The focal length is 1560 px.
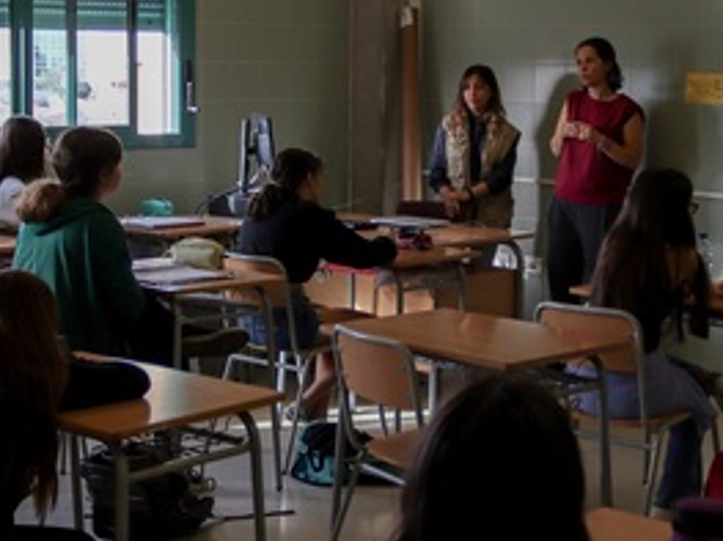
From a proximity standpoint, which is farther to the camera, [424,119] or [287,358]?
[424,119]

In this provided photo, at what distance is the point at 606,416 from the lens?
4502 mm

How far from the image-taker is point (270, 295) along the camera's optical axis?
5.78 metres

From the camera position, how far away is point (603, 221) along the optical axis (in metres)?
7.54

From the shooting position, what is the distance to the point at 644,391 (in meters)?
4.66

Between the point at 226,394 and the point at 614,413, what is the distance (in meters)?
1.62

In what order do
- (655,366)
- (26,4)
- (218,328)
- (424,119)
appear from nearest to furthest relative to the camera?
(655,366) < (218,328) < (26,4) < (424,119)

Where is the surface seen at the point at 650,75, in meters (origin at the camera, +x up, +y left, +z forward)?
(0.97, -1.43, 7.73)

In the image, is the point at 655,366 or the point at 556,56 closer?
the point at 655,366

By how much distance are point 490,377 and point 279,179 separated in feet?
13.6

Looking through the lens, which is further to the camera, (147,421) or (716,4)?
(716,4)

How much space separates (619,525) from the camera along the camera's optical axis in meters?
2.68

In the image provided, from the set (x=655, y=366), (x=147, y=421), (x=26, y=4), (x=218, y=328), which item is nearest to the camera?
(x=147, y=421)

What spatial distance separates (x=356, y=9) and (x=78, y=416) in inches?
223

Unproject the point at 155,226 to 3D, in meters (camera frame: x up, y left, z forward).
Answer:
(0.20, 0.94, 7.09)

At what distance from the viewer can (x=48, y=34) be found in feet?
24.5

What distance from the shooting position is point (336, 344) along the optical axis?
177 inches

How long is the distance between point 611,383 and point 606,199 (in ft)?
9.37

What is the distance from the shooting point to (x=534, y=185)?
828cm

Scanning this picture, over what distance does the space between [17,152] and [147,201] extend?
1.00m

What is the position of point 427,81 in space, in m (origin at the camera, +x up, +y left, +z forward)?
(1.08, -0.37, 8.82)

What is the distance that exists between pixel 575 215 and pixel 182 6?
2267 millimetres
